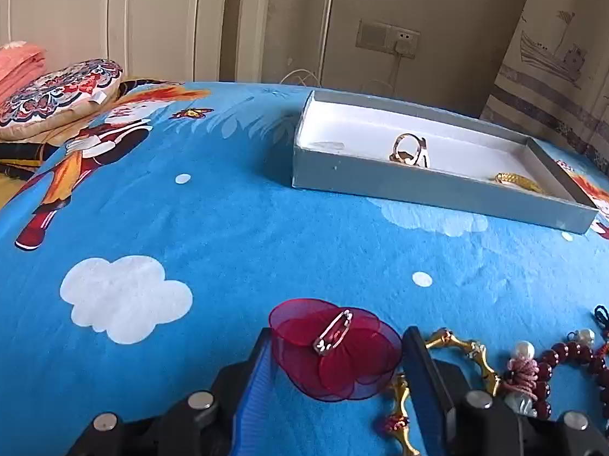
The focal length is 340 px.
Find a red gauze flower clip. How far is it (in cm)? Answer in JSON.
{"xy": [336, 356], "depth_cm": 11.3}
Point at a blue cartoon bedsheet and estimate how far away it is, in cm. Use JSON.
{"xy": [243, 234], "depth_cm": 20.5}
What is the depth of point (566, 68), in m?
0.548
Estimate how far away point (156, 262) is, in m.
0.177
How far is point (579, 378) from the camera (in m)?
0.157
